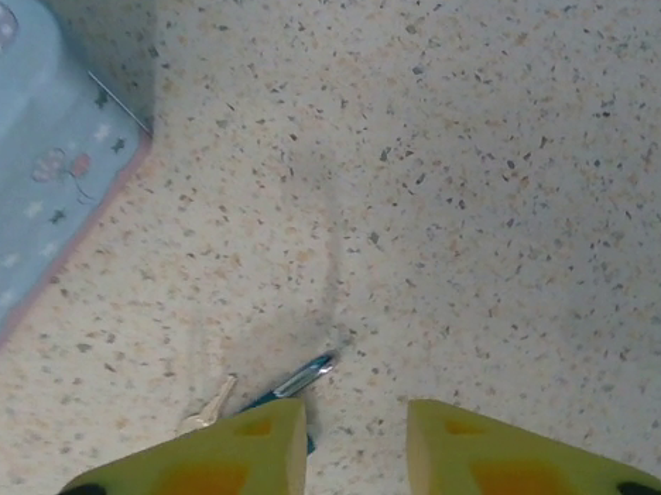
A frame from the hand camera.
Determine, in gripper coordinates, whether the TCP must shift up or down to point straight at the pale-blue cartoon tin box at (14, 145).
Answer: up
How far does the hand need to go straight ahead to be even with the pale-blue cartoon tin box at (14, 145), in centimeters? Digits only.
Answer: 6.0
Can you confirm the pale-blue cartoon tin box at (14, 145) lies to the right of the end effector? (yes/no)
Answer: No
